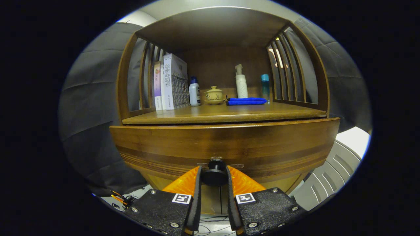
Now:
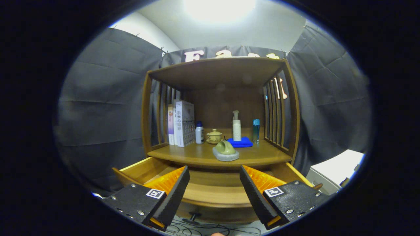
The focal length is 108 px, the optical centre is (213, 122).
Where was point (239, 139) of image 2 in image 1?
[245, 96]
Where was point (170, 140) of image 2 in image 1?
[157, 105]
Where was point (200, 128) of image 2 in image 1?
[195, 85]
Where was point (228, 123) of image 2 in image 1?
[230, 83]
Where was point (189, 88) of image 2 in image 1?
[181, 48]
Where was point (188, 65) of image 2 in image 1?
[182, 14]
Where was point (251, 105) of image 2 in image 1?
[255, 64]
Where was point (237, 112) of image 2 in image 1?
[240, 67]
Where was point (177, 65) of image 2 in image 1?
[169, 17]
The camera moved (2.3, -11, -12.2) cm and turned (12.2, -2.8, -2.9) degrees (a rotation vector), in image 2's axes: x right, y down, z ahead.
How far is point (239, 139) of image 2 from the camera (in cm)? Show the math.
Same point in image 1: (245, 96)
Lens distortion: too large to triangulate
Depth by eye: about 54.6 cm
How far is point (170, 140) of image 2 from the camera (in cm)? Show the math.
Same point in image 1: (157, 105)
Lens distortion: too large to triangulate
Depth by eye: about 51.7 cm
